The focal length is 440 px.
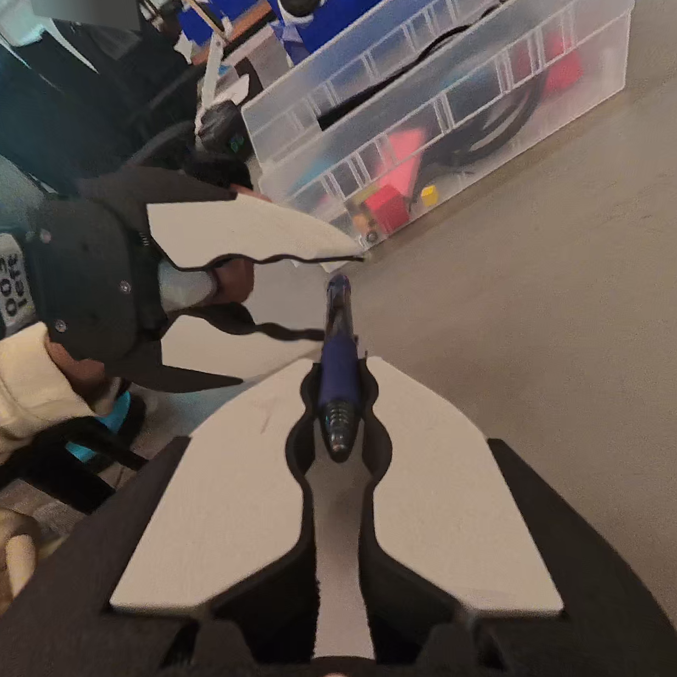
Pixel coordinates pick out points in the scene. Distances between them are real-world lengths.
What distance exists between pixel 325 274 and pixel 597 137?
0.747 ft

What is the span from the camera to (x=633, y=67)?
1.243 ft

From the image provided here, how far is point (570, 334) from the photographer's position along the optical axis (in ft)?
0.79

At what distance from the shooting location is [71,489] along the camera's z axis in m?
0.49

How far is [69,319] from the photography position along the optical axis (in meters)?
0.21

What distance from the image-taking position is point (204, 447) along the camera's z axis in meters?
0.09

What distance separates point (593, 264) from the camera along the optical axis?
26.7cm

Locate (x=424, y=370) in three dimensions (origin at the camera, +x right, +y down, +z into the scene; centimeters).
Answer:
(5.3, 2.2, 27.5)

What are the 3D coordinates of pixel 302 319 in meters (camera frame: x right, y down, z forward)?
(-0.030, -0.012, 0.375)

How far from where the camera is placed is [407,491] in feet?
0.26

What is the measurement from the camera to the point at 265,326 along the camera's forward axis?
207mm

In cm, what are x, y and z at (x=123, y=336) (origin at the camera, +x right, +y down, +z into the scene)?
(-10.0, 0.1, 20.8)

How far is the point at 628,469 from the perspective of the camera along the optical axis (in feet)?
0.60

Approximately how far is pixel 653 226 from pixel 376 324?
17.4 centimetres
